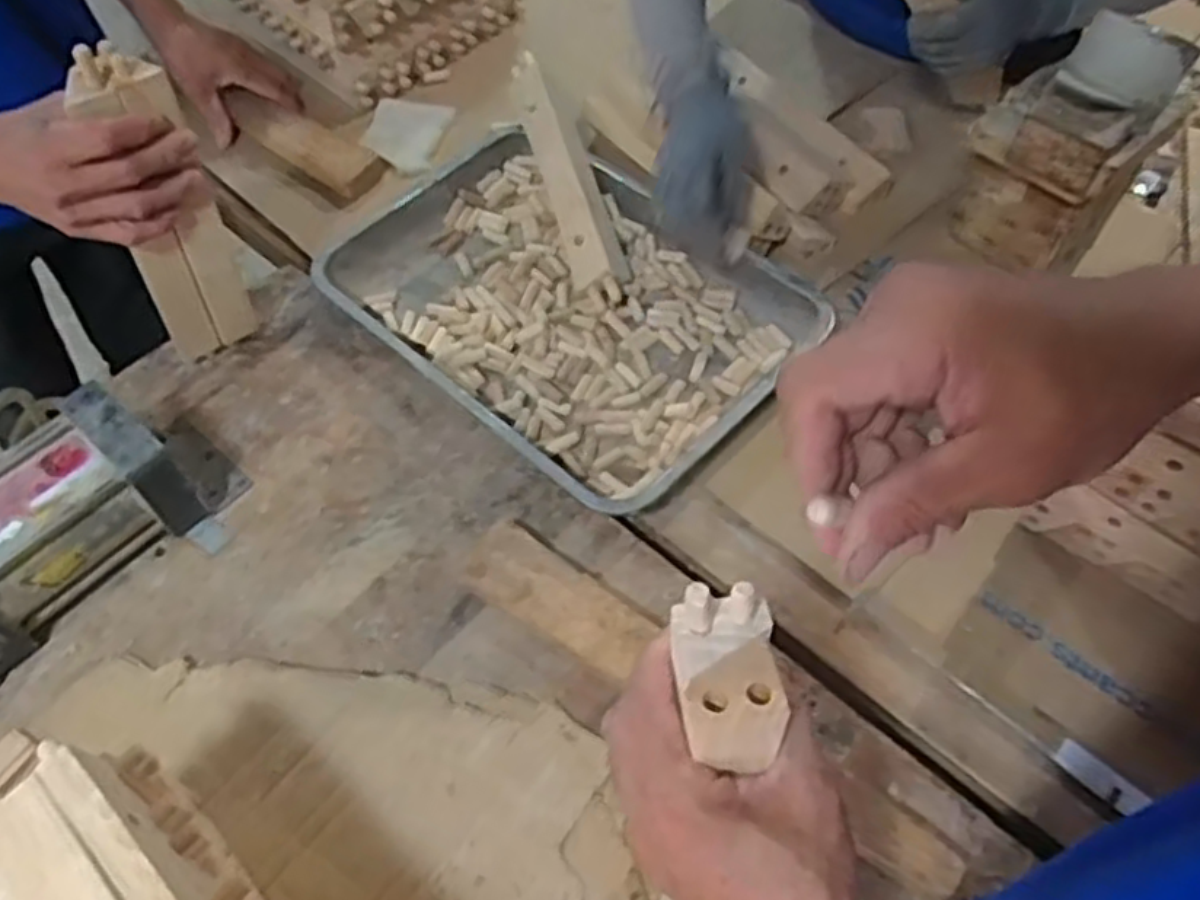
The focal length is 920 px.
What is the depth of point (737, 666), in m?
0.355
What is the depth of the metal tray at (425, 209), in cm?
82.1
